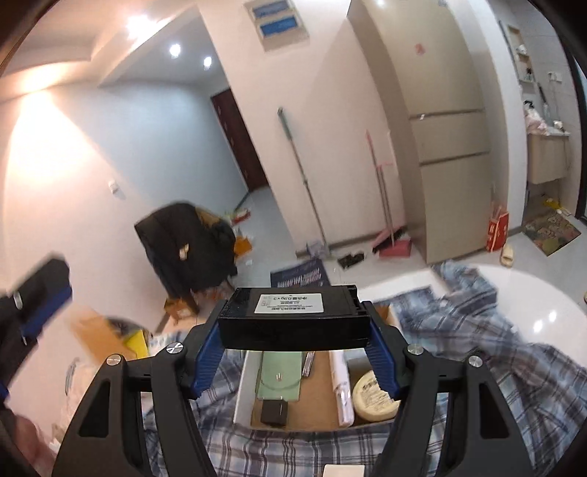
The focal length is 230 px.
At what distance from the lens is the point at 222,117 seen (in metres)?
3.68

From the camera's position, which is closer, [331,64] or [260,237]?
[331,64]

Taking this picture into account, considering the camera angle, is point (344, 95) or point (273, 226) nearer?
point (344, 95)

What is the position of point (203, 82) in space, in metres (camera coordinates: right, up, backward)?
(-1.647, 3.013, -3.151)

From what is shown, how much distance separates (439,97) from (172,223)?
1.71m

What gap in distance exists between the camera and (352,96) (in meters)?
1.23

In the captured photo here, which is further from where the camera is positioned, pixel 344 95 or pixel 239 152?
pixel 239 152

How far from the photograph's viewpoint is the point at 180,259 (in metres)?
1.38

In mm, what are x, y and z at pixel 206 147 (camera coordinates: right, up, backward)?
(-1381, 1566, -3193)

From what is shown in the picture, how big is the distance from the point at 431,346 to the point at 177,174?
287.7 cm

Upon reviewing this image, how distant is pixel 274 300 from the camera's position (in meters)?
0.11

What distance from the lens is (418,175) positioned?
106.5 centimetres

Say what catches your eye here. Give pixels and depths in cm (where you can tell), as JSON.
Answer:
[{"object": "tin", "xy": [374, 394], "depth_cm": 21.4}, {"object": "round white table", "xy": [542, 312]}, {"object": "white tube", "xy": [339, 381], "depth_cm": 25.5}, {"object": "green card", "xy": [280, 374], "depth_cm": 31.9}, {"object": "small dark cube", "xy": [274, 411], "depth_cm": 24.7}, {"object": "white label", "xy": [289, 303], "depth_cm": 10.5}]

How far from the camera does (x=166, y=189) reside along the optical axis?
7.191 feet

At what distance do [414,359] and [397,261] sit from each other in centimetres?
157.5

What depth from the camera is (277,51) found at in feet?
3.61

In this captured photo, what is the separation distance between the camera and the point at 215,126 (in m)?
3.58

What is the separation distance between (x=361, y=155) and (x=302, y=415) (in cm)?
153.8
